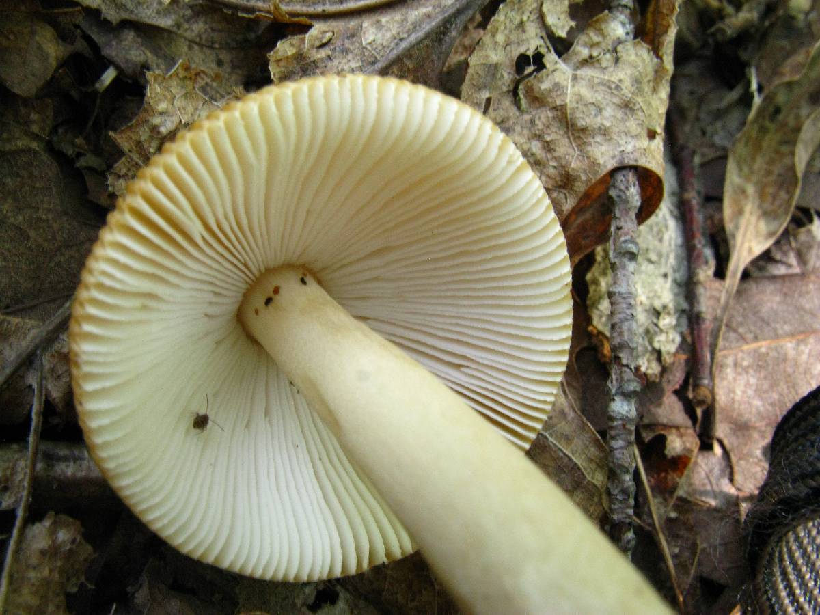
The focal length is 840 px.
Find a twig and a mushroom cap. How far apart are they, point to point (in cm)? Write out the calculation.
Twig: at (623, 354), depth: about 13.0 cm
Mushroom cap: at (369, 247), depth: about 12.3 cm
Offset across the image: about 4.2 cm
Depth offset = 13.0 - 12.3 = 0.7 cm
Total distance = sqrt(offset across the image^2 + depth offset^2) = sqrt(4.2^2 + 0.7^2) = 4.3 cm
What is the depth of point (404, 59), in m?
0.142
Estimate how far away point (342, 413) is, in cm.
10.7
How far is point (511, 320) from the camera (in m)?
0.125
